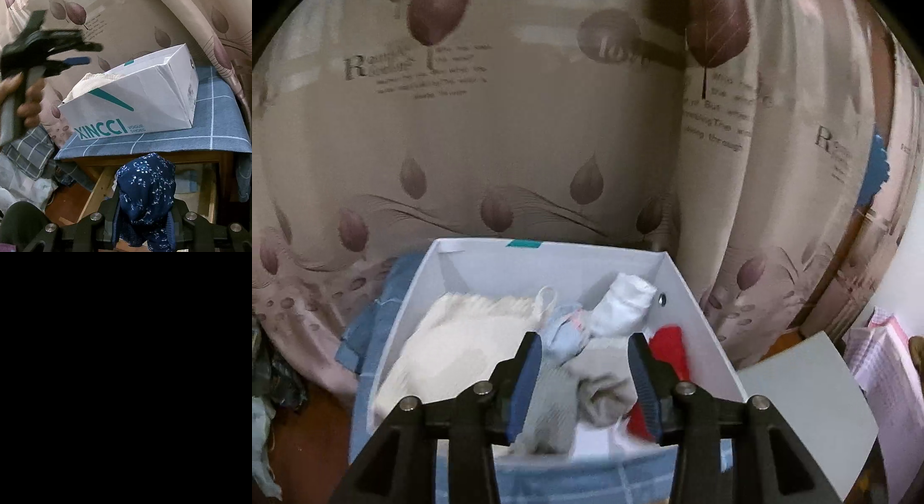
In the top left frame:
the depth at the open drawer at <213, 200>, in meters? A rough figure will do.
About 0.28 meters
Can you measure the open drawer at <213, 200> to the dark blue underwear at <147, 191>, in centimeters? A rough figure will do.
About 26 centimeters
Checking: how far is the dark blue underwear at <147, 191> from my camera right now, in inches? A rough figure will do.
About 3 inches
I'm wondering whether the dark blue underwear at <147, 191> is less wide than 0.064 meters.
Yes
